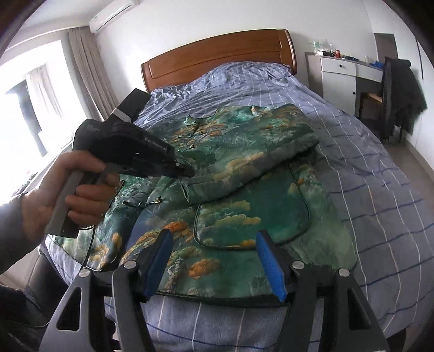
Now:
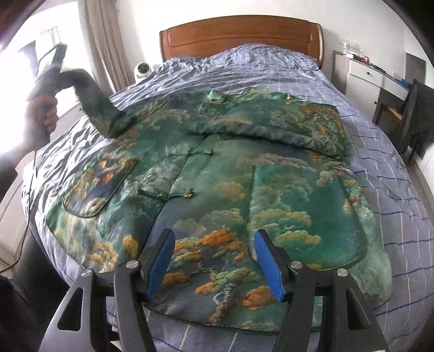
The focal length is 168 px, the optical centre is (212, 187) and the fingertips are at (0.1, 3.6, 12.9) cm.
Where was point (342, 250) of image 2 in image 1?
[282, 226]
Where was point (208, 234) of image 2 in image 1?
[167, 225]
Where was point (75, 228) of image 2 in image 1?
[79, 238]
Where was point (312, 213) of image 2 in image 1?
[255, 200]
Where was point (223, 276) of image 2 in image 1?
[176, 253]
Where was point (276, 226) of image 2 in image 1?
[217, 214]
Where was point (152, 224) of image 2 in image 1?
[133, 224]
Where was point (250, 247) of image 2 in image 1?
[196, 231]
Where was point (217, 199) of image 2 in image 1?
[178, 202]
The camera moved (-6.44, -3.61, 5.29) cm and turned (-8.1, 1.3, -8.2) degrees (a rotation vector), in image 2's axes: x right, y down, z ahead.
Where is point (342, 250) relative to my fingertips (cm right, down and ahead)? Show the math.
Match in image 1: (282, 226)
Lens distortion: too large to triangulate
Depth by eye ≈ 12.3 cm
Right of the camera ≈ 13.2 cm
Down from the camera ≈ 6.4 cm
Offset = (right, down, depth) − fingertips = (13.2, 6.4, 12.3) − (0.1, 3.6, 12.9) = (13.1, 2.8, -0.6) cm
Between the fingers? no
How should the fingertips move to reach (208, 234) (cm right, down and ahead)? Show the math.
Match in image 1: (167, 225)
Lens distortion: small
With the camera's turn undone = (167, 225) rotated by (8.1, -1.3, 8.2) degrees = (161, 194)
Disparity in x = 161 − 208 = -47 px
Pixels from centre = 161 − 212 = -51 px
Depth = (focal length × move right − pixels from centre × move ahead) ÷ disparity = (168 × (-6.44) − (-51) × 5.29) ÷ (-47) = (-1081.92 − (-269.79)) ÷ (-47) = -812.13 ÷ (-47) = 17.3 cm
Right of the camera ≈ -0.5 cm
Down from the camera ≈ 5.0 cm
Offset = (right, down, depth) − fingertips = (-0.5, 5.0, 17.3) − (0.1, 3.6, 12.9) = (-0.6, 1.4, 4.4) cm
Between the fingers? no
